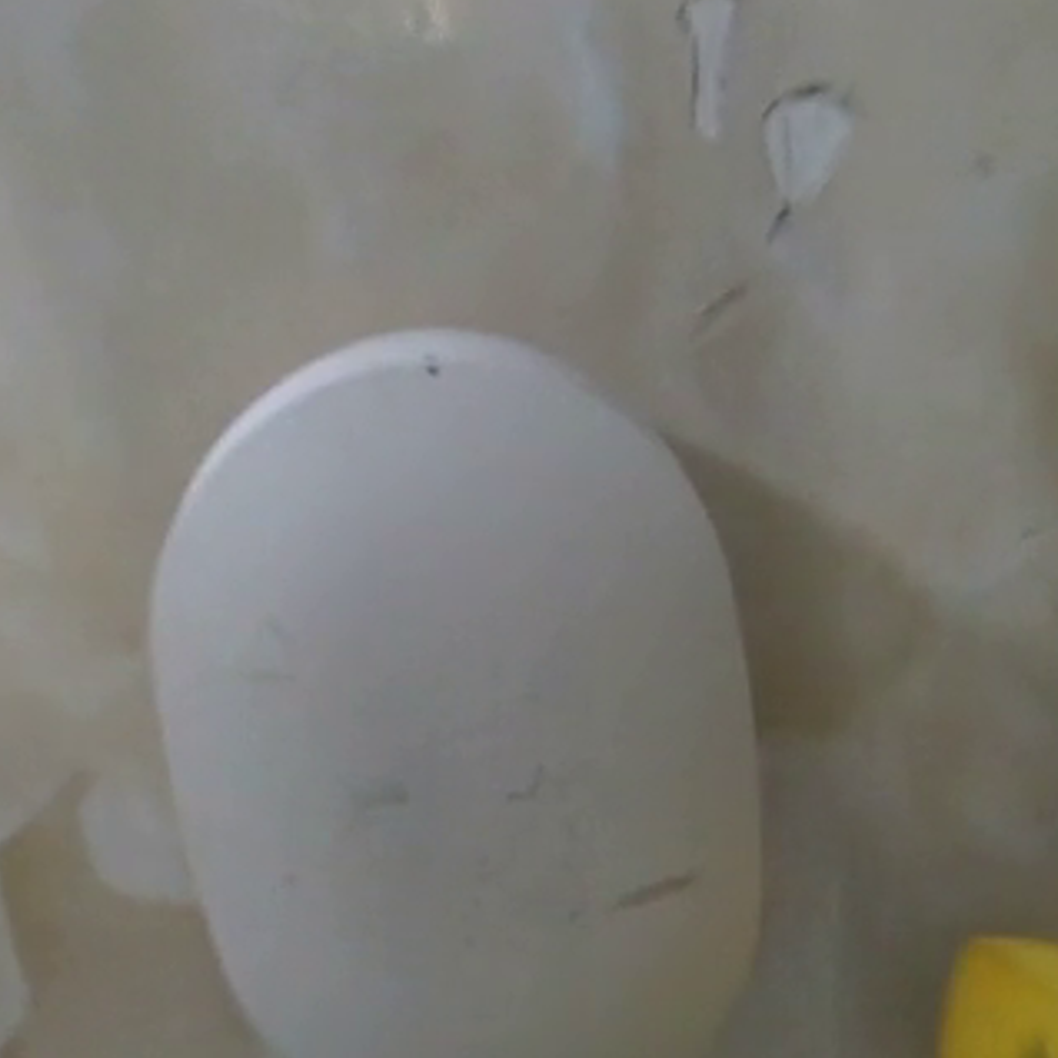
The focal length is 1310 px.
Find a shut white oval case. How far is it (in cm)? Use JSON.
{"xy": [457, 716], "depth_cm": 8.8}
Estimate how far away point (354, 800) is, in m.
0.089
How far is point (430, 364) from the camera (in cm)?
8.5
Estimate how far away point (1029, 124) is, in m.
0.100
